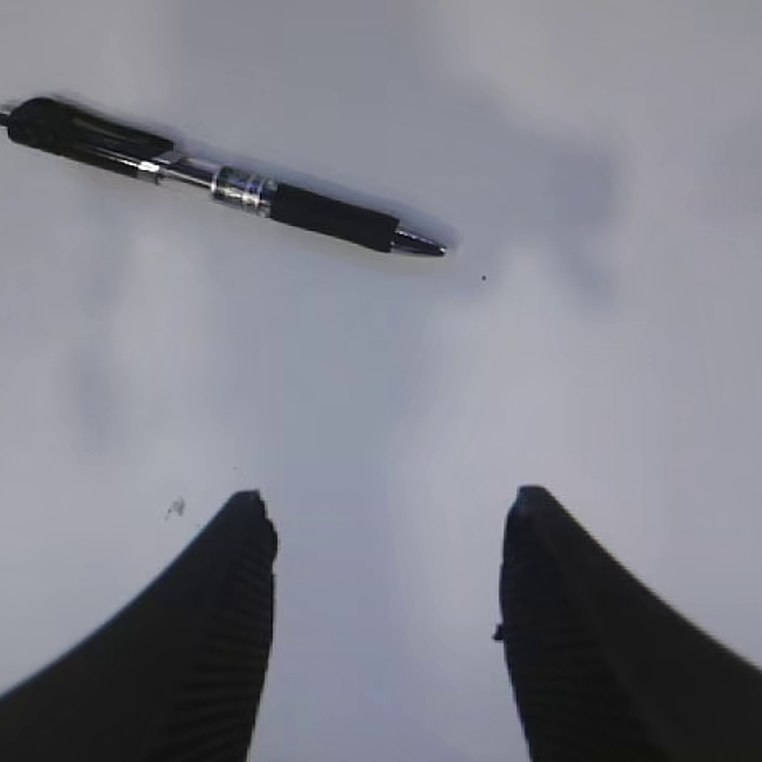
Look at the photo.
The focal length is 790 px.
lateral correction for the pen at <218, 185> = Left
